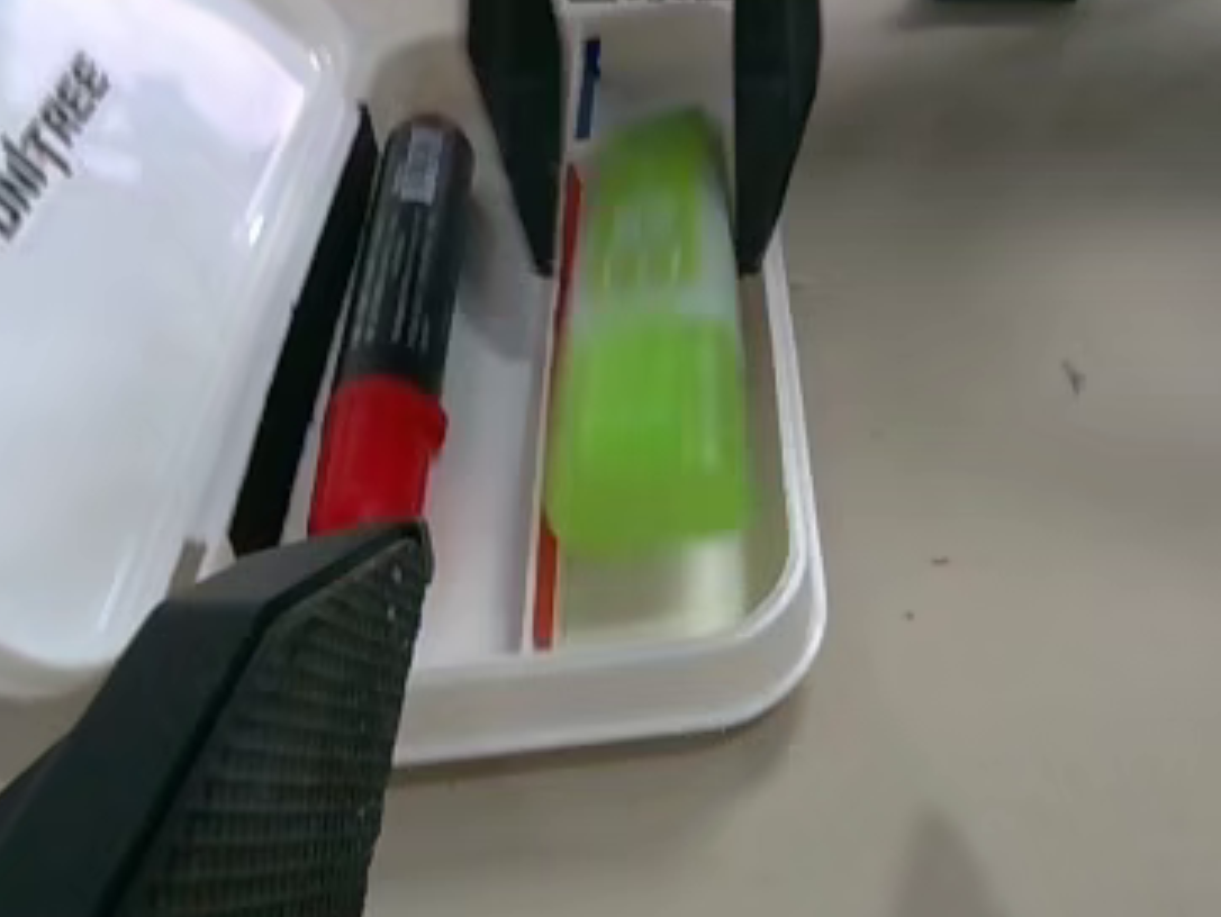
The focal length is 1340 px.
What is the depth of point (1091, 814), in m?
0.18
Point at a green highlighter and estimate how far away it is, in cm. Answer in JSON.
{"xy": [645, 335], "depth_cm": 21.5}
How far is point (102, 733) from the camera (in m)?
0.07
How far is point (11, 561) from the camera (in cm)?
17.7
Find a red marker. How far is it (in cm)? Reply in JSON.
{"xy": [389, 328], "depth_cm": 23.2}
